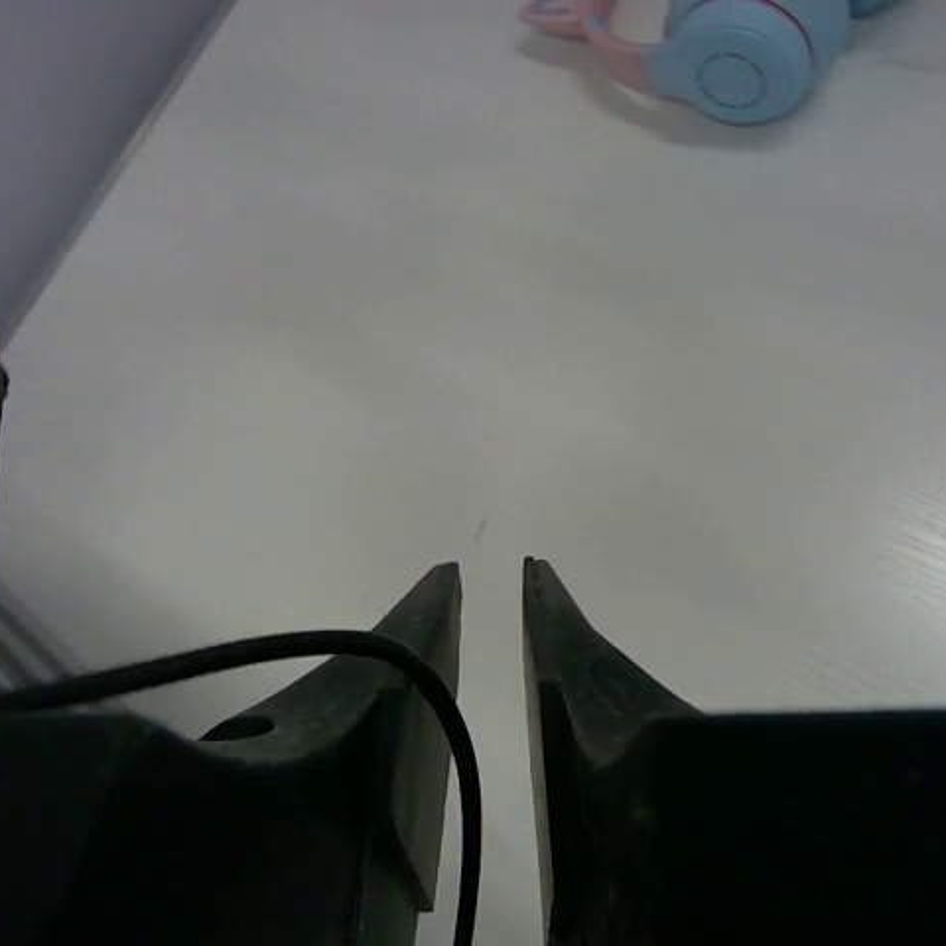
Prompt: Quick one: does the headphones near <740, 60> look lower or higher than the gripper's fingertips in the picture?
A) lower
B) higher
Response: B)

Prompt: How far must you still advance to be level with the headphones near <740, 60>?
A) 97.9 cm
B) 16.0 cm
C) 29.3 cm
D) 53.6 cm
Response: C)

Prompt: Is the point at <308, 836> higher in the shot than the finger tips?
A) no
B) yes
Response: A)

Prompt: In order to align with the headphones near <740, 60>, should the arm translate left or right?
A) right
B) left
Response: A)

